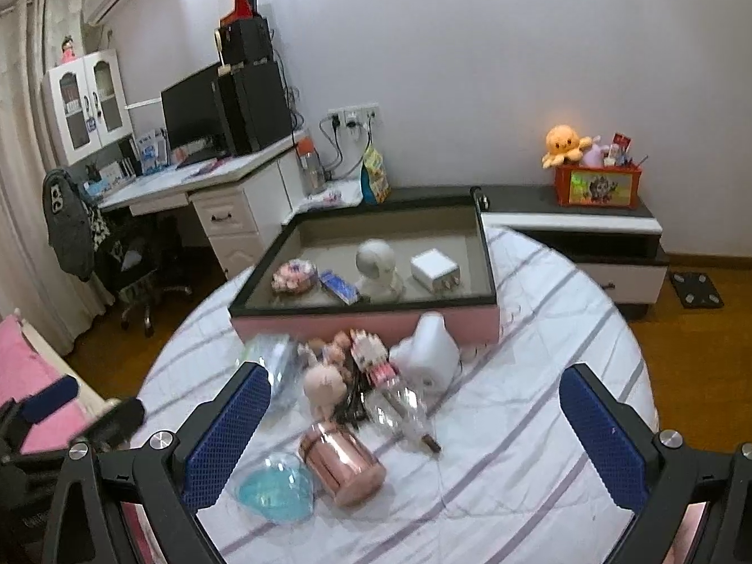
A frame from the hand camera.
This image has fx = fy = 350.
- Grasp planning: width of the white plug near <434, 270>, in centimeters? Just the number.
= 6.2
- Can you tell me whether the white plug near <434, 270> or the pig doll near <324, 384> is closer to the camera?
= pig doll
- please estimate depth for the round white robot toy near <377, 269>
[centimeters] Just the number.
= 36.2
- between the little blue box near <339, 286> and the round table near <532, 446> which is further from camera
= little blue box
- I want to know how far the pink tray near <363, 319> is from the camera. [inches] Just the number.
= 12.6
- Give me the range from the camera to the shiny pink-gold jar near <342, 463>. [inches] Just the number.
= 8.0
